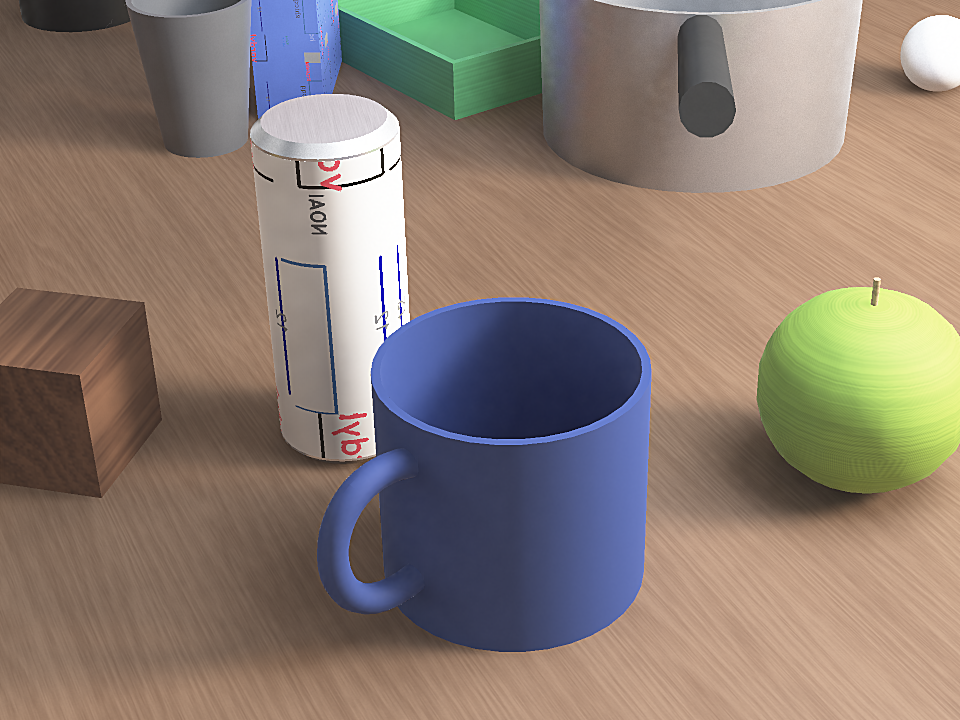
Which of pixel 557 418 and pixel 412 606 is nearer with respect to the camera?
pixel 412 606

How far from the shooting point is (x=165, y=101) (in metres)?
0.855

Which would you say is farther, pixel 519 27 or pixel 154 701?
pixel 519 27

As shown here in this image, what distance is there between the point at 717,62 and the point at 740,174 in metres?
0.163

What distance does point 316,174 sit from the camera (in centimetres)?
55.4

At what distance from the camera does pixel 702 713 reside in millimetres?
502

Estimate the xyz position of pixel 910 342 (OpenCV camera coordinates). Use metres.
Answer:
(0.150, -0.006, 0.561)

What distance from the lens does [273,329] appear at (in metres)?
0.604

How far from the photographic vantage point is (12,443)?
60.4 centimetres

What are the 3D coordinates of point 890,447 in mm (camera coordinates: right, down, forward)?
(143, 30, 560)

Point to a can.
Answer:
(330, 263)

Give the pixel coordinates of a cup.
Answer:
(196, 71)

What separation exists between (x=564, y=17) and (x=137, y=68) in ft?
1.007

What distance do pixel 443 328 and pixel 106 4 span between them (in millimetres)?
579

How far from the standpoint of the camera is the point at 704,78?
62.1 centimetres

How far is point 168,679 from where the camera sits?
1.710 ft

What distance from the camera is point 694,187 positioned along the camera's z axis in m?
0.819

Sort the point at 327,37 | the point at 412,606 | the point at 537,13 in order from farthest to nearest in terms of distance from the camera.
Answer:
the point at 537,13
the point at 327,37
the point at 412,606

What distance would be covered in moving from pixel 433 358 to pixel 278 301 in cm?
6.8
